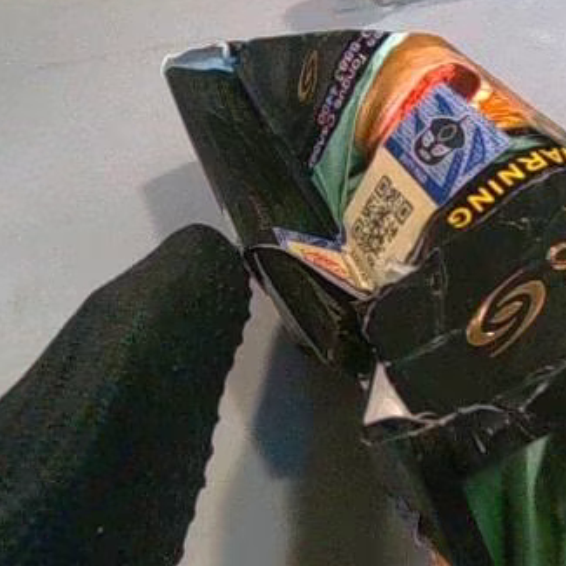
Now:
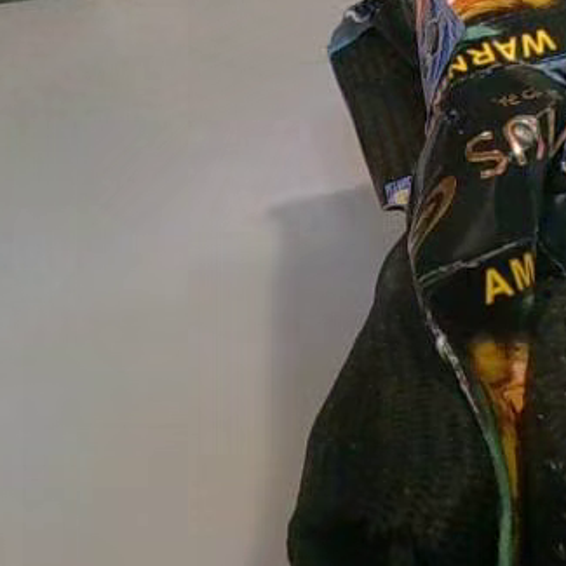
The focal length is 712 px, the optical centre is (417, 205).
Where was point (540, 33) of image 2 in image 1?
moved
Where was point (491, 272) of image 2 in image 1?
moved
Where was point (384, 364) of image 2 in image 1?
on the gripper
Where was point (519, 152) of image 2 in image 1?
moved
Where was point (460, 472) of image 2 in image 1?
on the gripper
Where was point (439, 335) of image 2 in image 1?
on the gripper
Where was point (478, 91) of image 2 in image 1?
on the gripper
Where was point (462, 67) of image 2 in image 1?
on the gripper
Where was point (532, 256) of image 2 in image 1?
on the gripper
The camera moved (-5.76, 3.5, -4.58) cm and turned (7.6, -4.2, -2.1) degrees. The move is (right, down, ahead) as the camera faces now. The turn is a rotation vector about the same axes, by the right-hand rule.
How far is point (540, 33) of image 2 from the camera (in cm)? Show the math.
Same point in image 1: it moved, so can't triangulate
Depth ≈ 9.0 cm
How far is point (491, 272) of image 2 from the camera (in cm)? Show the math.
Same point in image 1: it moved, so can't triangulate
Depth ≈ 6.8 cm
